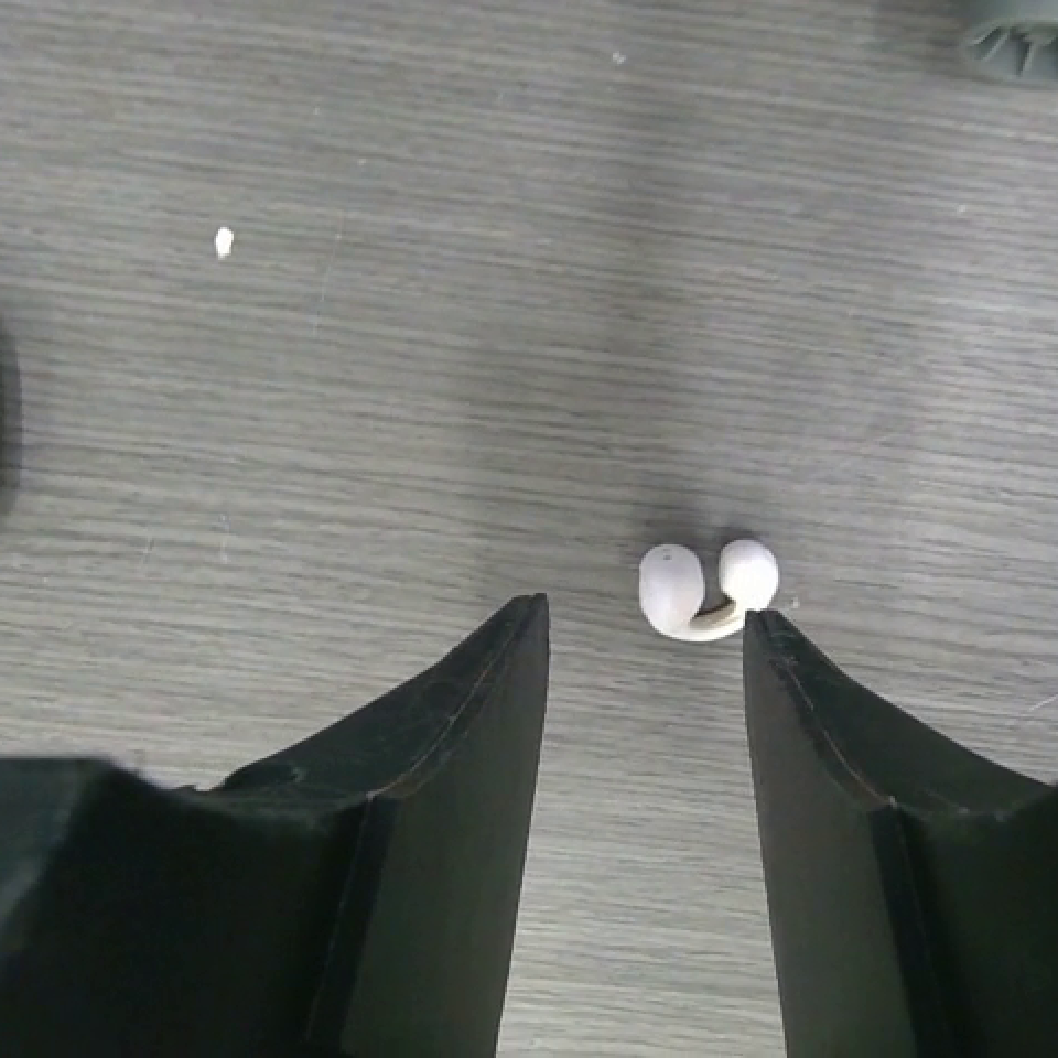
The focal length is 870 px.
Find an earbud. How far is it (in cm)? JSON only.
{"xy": [671, 574], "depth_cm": 17.3}
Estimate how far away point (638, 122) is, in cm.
15.9
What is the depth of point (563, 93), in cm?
15.7
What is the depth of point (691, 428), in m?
0.17
